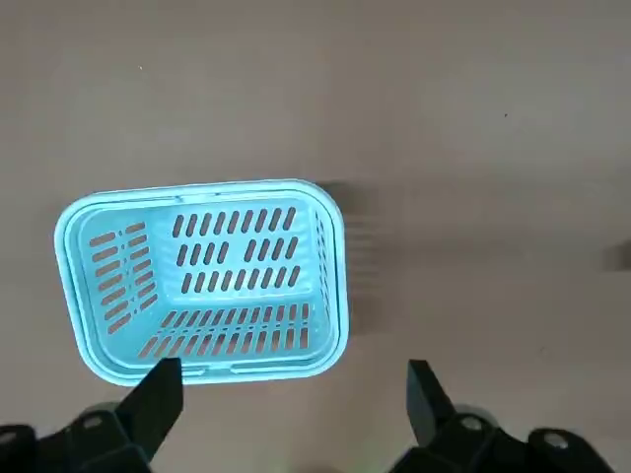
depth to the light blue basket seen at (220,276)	0.618 m
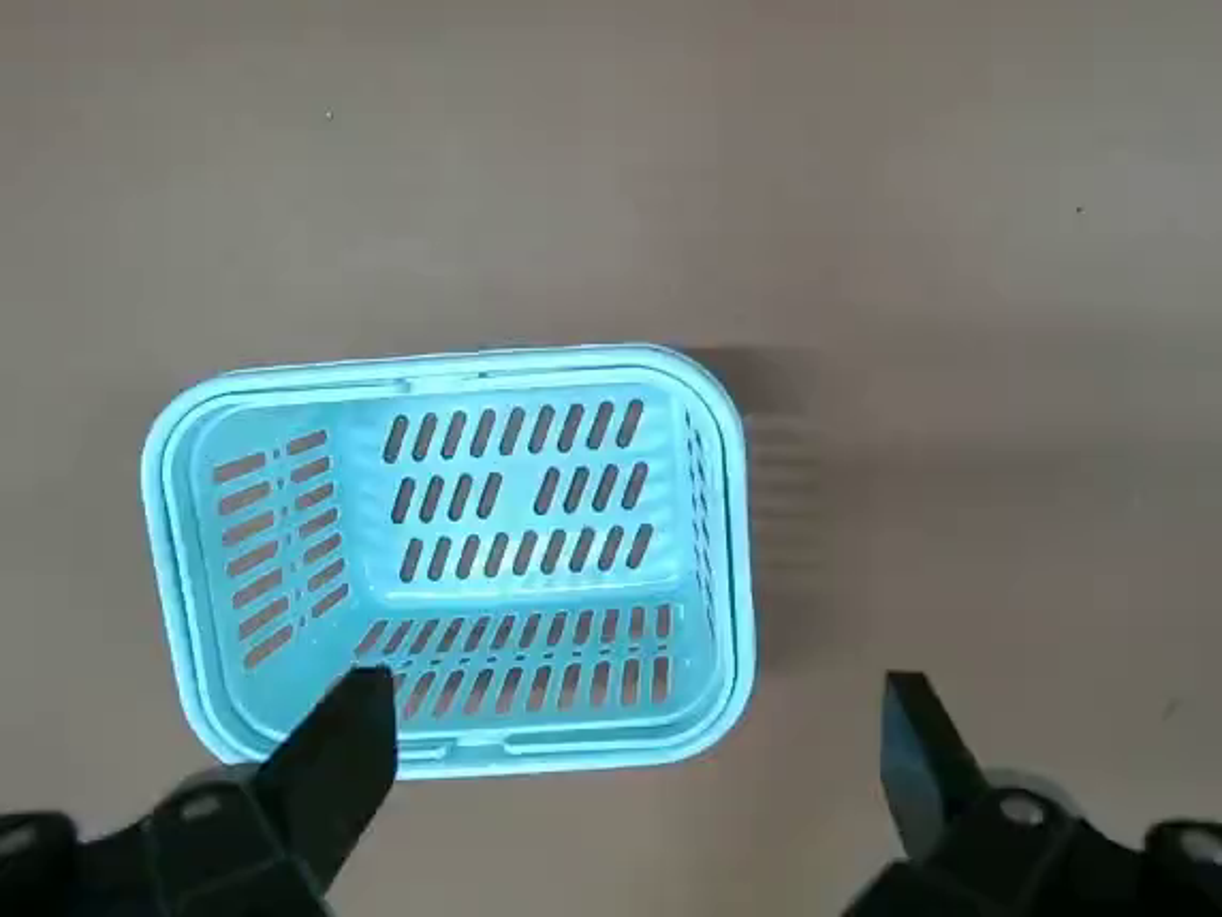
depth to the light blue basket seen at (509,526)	0.628 m
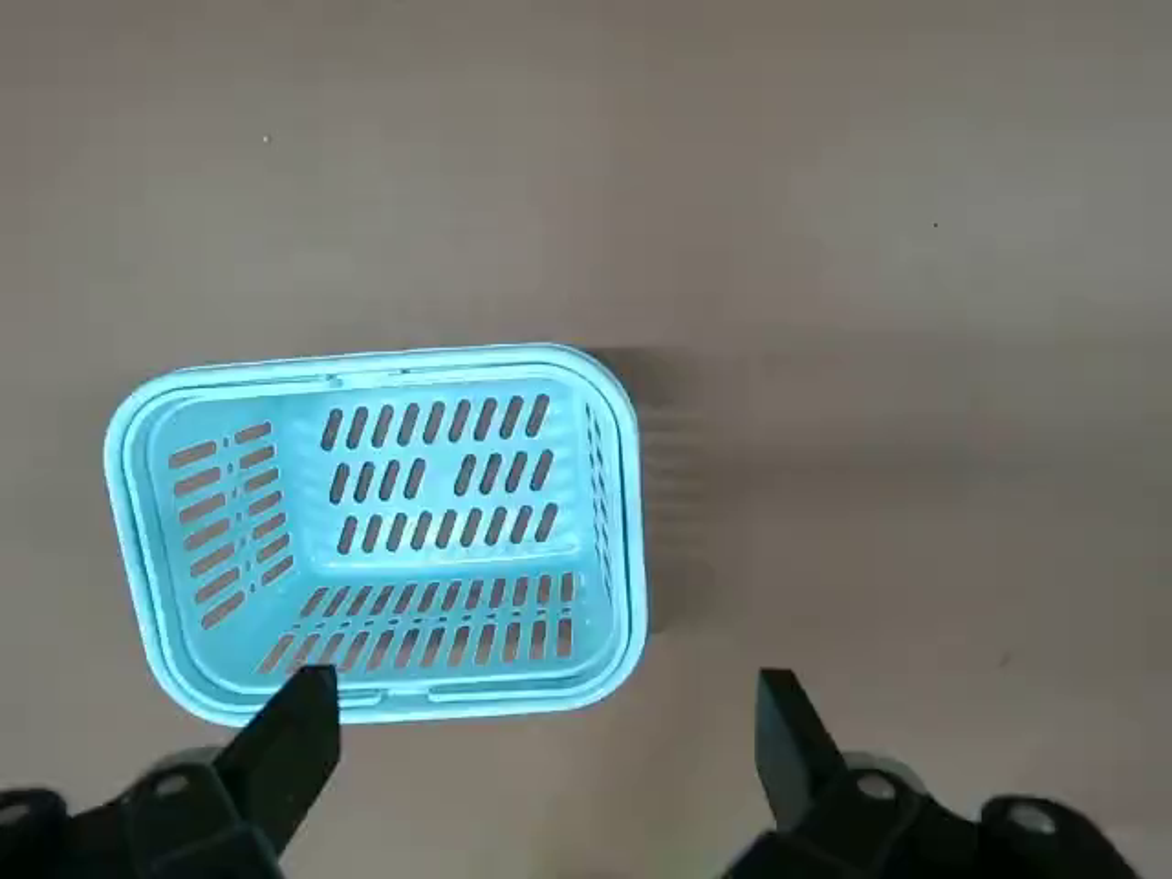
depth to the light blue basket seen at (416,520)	0.620 m
